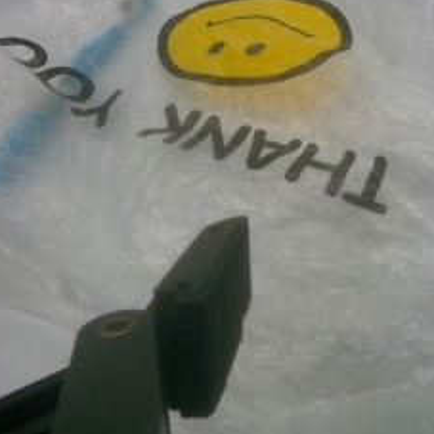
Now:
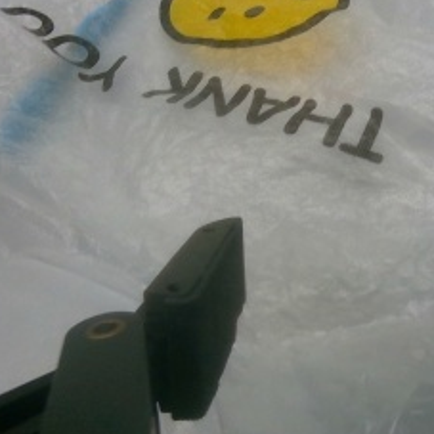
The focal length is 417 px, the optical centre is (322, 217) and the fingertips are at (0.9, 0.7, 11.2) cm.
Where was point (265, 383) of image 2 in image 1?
out of view
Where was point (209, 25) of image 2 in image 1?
[208, 60]
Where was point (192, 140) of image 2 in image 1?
[189, 185]
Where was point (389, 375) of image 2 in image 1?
out of view
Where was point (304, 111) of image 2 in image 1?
[306, 156]
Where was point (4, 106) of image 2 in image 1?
out of view
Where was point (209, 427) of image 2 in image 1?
out of view
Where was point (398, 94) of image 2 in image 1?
[403, 142]
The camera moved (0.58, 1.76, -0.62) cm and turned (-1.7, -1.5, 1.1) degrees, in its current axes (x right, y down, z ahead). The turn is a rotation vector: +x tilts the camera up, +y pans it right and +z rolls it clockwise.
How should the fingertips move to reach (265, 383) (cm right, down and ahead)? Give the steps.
Same point in image 1: out of view, so can't triangulate
Estimated depth ≈ 14.4 cm
Right of the camera = (x - centre x) · depth / focal length = (265 - 322) · 14.4 / 417 = -2.0 cm
Down from the camera = (y - centre y) · depth / focal length = (383 - 217) · 14.4 / 417 = 5.7 cm
From the fingertips = (right, down, depth) - fingertips = (-2.0, 5.7, 14.4) - (0.9, 0.7, 11.2) = (-2.9, 5.0, 3.2) cm
Is that point where the fingertips would close? no
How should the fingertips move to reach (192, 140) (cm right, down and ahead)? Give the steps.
Same point in image 1: (189, 185)
Lens distortion: small
Corrected for the turn = (189, 185) rotated by (1.7, 1.5, -1.1) degrees = (200, 175)
Parallax in y = 175 - 140 = 35 px
Pixels from centre = 175 - 217 = -42 px
Depth = (focal length · move down - pixels from centre · move ahead) / parallax = (417 · 1.76 - (-42) · (-0.62)) / 35 = (733.92 - 26.04) / 35 = 707.88 / 35 = 20.2 cm
Right of the camera = (x - centre x) · depth / focal length = (192 - 322) · 20.2 / 417 = -6.3 cm
Down from the camera = (y - centre y) · depth / focal length = (140 - 217) · 20.2 / 417 = -3.7 cm
From the fingertips = (right, down, depth) - fingertips = (-6.3, -3.7, 20.2) - (0.9, 0.7, 11.2) = (-7.2, -4.4, 9.0) cm
Is that point where the fingertips would close? no
